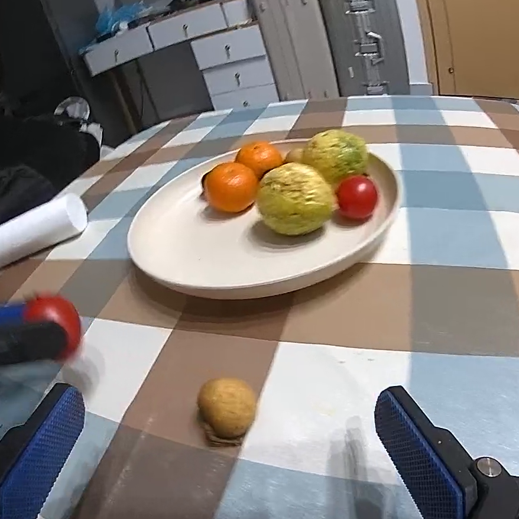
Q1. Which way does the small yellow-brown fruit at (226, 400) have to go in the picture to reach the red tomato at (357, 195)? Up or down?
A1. Up.

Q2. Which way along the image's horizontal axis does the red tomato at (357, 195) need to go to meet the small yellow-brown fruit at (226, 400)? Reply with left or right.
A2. Left.

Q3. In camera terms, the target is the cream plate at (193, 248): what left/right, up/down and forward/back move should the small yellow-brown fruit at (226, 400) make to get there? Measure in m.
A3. Left: 0.025 m; up: 0.076 m; forward: 0.122 m.

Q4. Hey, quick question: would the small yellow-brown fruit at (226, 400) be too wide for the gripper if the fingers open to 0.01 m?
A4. Yep.

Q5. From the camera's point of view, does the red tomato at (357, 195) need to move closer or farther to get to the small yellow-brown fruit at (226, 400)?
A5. Closer.

